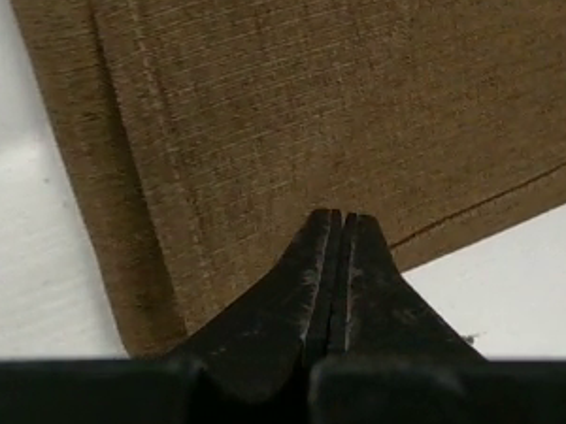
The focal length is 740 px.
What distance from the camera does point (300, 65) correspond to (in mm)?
192

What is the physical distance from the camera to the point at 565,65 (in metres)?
0.228

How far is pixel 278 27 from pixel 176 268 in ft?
0.234

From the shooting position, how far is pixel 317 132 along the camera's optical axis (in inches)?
8.03

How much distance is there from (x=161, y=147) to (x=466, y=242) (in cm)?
11.5

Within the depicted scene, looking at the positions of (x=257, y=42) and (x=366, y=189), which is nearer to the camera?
(x=257, y=42)

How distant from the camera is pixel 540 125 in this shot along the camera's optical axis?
237mm

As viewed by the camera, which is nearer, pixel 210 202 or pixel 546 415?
pixel 546 415

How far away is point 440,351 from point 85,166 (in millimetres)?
127

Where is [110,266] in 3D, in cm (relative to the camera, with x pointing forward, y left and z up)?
(20.2, 4.4, -1.4)

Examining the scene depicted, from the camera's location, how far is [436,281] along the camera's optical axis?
259 mm

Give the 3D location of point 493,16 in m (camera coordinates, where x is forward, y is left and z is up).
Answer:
(0.208, -0.062, 0.058)

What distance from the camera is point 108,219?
19.4cm

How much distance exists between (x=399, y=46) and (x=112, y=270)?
0.098 meters

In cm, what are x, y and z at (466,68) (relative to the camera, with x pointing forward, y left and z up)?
(21.4, -5.5, 4.3)

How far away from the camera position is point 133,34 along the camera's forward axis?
172 mm

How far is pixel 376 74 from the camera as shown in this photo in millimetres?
202

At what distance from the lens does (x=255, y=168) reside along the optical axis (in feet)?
0.663

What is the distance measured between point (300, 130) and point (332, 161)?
1.5cm

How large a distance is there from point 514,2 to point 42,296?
0.156 m

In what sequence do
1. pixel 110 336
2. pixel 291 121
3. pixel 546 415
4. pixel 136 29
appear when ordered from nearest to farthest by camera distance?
pixel 546 415 < pixel 136 29 < pixel 291 121 < pixel 110 336

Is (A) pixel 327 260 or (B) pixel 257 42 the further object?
(B) pixel 257 42

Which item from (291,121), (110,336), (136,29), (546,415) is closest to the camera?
(546,415)
